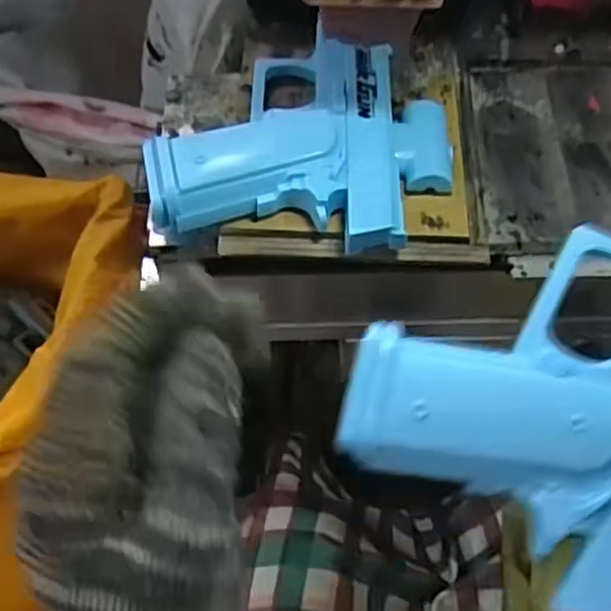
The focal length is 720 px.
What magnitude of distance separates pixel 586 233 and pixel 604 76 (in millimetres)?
181

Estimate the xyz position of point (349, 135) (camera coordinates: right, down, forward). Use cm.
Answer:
(1.9, -7.3, 30.7)

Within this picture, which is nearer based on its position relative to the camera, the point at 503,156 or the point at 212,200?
the point at 212,200

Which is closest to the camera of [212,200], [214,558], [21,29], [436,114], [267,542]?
[214,558]

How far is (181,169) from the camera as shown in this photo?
0.292 m

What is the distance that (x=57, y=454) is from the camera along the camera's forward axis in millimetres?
202

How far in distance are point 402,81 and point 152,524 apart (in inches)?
9.55

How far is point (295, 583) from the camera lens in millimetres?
489

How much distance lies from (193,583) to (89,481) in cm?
4.0

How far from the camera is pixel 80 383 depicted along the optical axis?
20.4 cm

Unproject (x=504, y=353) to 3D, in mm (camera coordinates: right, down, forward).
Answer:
(63, 15, 227)

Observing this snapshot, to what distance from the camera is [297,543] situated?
0.508 meters

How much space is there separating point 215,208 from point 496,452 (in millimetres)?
149

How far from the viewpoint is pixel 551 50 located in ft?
1.375

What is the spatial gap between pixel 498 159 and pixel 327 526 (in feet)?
0.991

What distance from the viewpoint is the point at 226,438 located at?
210 millimetres

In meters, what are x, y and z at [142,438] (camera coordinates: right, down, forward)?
(-0.048, 0.039, 0.214)

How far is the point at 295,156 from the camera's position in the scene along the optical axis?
0.990 feet

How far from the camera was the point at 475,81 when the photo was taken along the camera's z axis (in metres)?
0.368

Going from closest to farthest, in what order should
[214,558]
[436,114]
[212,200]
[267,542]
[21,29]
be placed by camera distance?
[214,558] → [212,200] → [436,114] → [267,542] → [21,29]

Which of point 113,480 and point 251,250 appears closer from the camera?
point 113,480

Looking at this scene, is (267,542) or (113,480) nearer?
(113,480)

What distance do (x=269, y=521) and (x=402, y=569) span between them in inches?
4.20
